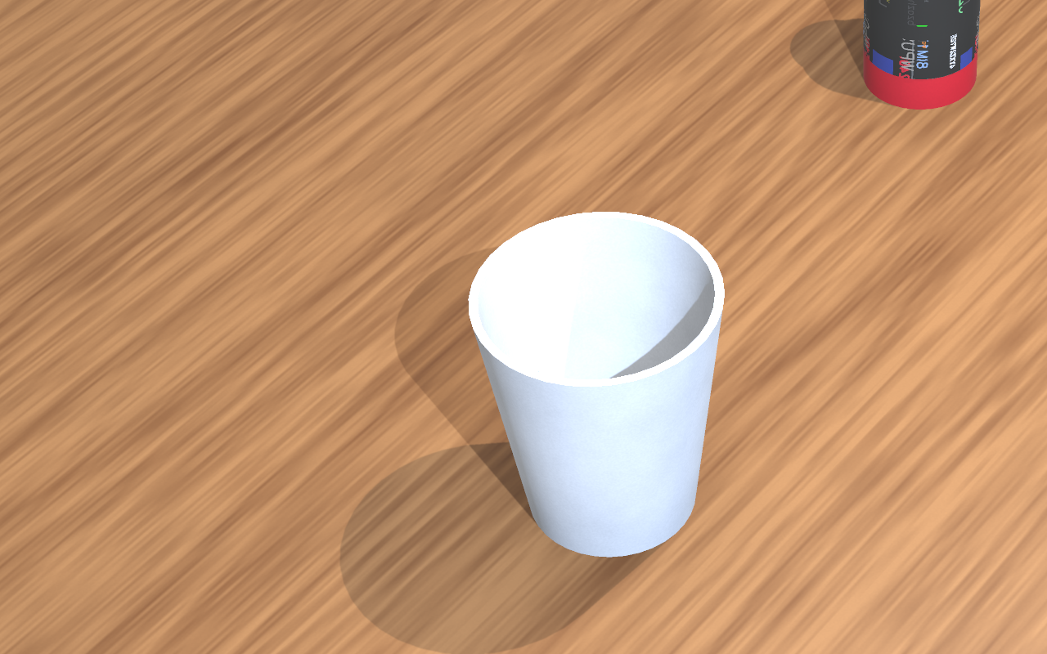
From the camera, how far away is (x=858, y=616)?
0.842 meters

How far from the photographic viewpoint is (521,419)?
2.712 ft

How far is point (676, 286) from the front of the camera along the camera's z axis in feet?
2.806

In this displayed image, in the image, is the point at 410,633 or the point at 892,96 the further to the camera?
the point at 892,96

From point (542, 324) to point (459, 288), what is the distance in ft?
0.345

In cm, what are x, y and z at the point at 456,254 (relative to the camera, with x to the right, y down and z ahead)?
(-2.5, -2.7, 98.4)

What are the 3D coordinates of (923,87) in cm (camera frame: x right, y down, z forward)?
(15.5, -9.3, 101.6)

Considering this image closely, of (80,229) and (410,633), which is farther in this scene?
(80,229)

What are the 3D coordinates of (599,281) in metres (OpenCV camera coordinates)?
(0.025, -0.015, 0.868)

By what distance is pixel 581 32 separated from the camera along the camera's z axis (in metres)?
1.077

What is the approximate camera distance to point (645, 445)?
825 mm

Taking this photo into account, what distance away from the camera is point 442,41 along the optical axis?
108.1cm

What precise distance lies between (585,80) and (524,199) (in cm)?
7.5

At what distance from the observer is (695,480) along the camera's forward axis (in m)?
0.867

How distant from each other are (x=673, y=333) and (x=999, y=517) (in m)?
0.124

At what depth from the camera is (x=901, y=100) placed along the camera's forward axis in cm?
102.3

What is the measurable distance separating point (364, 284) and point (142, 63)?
175 mm

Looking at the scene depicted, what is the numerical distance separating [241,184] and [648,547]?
0.252 meters

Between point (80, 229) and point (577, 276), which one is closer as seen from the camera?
point (577, 276)

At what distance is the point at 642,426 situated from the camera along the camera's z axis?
81.6 cm

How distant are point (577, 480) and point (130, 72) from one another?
1.117 ft
